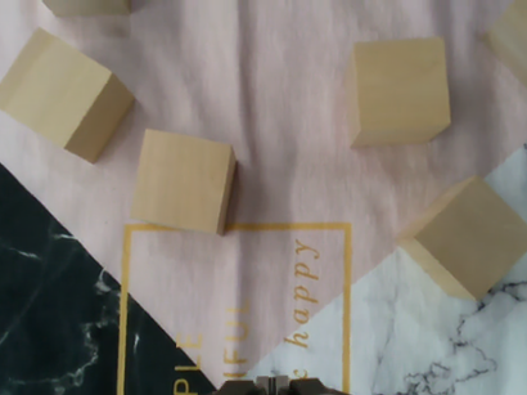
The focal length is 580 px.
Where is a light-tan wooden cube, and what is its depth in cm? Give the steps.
Position in the image: (185, 162)
Endpoints: (138, 174), (230, 190)
Apparent size = sqrt((230 - 138)**2 + (190 - 174)**2) = 93 px
Actual size ~ 6.1 cm
Distance from the camera = focal length * actual size / apparent size = 580 * 6.1 / 93 = 38.0 cm
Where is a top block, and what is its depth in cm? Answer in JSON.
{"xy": [397, 91], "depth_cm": 38.6}
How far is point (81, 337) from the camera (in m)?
0.431
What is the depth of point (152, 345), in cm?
43.2
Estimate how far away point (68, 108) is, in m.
0.383
